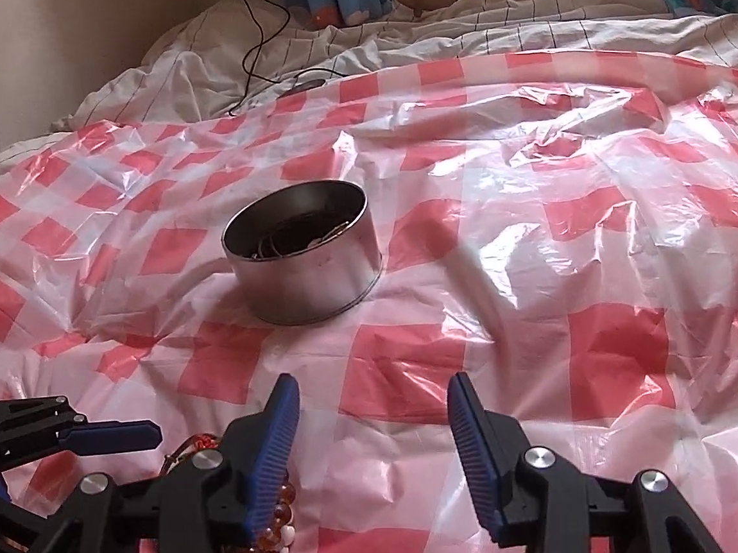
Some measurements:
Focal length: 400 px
The metal tin at x=294, y=229 is roughly 3.5 inches across.
In the real scene, the plastic sheet at x=651, y=276 and the metal tin at x=294, y=229 are separated by 9.3 inches, point to point.
